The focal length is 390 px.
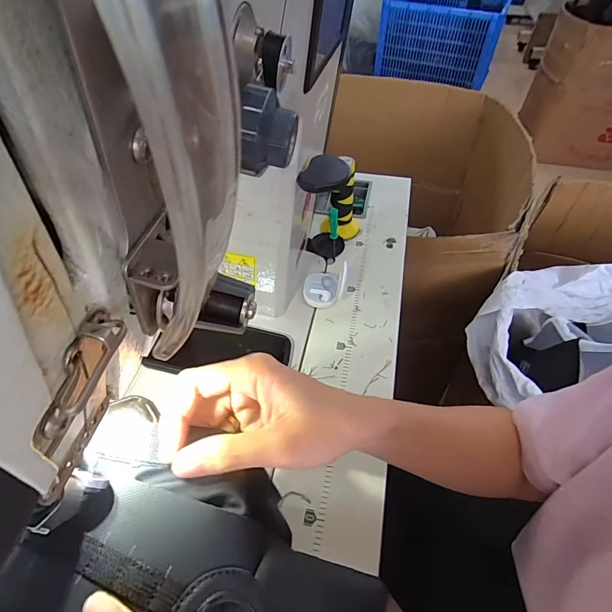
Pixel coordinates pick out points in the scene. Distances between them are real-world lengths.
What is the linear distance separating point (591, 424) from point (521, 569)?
17.1 centimetres

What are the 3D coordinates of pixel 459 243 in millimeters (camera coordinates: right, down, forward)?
(285, -116, 726)

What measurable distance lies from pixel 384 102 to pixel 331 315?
967mm

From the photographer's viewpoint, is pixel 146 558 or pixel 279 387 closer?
pixel 146 558

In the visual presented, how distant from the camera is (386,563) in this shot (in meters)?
0.513

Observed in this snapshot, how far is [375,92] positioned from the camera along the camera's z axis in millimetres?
1206

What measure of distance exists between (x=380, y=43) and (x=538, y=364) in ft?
7.869

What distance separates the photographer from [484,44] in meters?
2.133

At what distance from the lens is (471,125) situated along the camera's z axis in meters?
1.216

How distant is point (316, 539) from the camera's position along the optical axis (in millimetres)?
361

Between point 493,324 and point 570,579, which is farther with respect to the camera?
point 493,324

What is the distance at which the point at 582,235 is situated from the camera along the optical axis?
102.0cm

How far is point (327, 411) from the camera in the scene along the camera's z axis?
0.246m

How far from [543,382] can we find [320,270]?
41.0 cm

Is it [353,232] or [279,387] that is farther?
[353,232]

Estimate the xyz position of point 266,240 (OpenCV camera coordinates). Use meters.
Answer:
(-0.042, -0.069, 0.414)

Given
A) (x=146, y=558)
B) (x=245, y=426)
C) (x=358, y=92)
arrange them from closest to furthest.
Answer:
(x=146, y=558) < (x=245, y=426) < (x=358, y=92)

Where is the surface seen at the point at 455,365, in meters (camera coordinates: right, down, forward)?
(0.385, 0.152, 1.002)

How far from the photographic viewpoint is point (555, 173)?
2059 millimetres

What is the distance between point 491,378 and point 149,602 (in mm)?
586

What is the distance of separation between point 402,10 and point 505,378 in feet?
7.647

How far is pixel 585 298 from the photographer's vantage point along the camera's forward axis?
84.8cm

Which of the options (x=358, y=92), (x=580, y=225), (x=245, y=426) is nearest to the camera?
(x=245, y=426)
